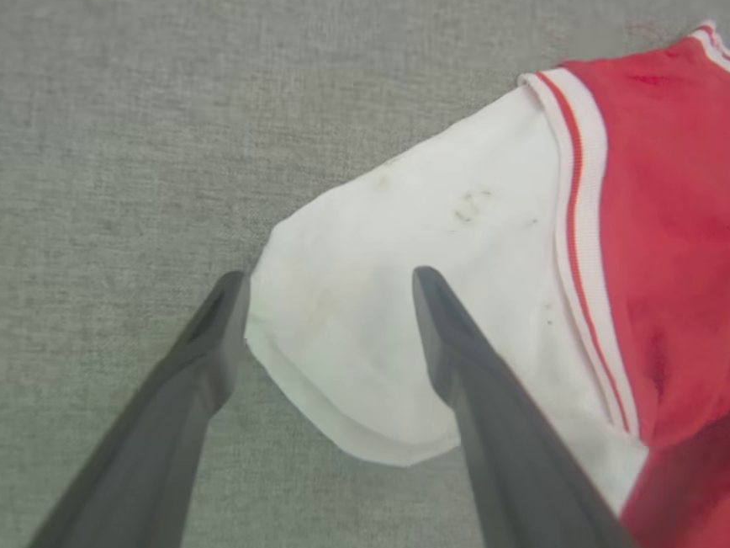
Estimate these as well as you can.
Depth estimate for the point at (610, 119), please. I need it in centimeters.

14.6 centimeters.

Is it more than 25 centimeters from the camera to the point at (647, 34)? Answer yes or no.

No.

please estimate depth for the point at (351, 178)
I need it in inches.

5.3 inches.

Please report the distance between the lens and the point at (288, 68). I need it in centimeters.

13.0 centimeters.

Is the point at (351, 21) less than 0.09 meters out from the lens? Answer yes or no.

No.

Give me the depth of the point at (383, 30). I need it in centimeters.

13.8 centimeters.

